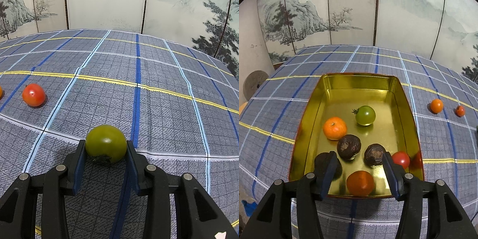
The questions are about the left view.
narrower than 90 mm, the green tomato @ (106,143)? yes
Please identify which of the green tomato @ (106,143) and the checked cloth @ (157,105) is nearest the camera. the green tomato
